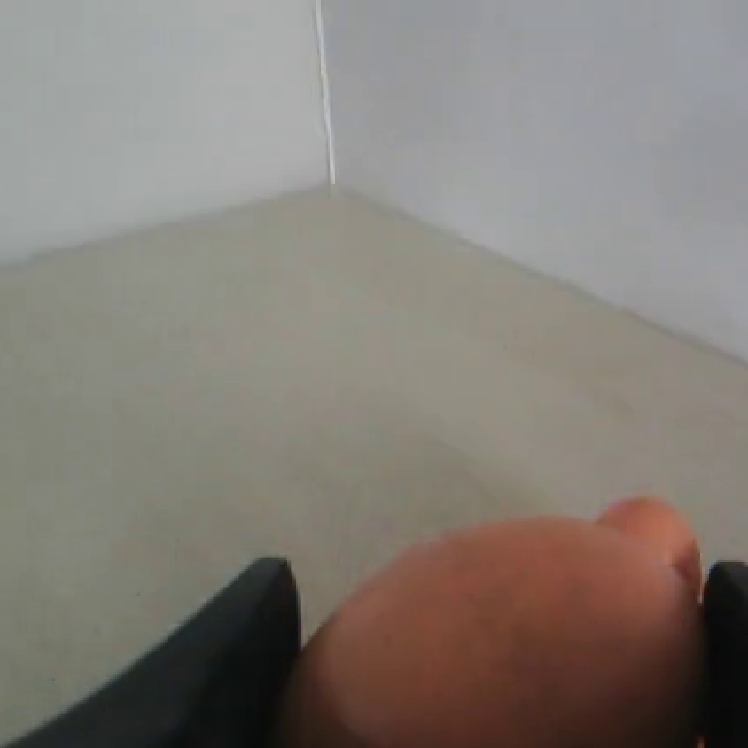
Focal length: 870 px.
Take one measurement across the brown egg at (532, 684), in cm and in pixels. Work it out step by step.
Actual size ≈ 4.6 cm
Edges: (289, 684), (699, 684)
Size in the image = 699 - 289 = 410 px
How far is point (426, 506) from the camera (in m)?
0.415
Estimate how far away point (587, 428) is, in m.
0.478
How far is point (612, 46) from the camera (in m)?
0.530
